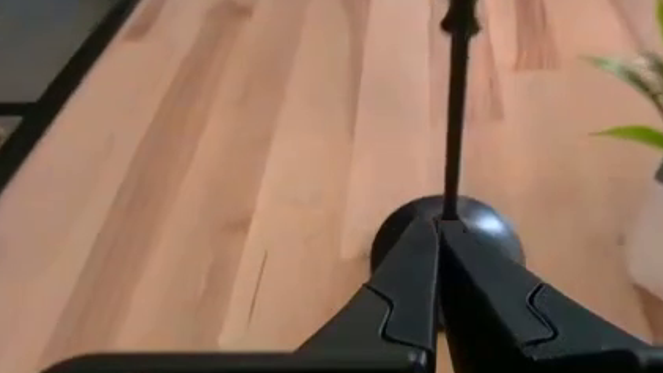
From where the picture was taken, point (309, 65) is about 34.3cm away.
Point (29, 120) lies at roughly 33.8cm from the camera.
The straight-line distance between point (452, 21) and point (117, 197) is 21.3cm.
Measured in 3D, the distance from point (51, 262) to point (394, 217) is 16.3cm.
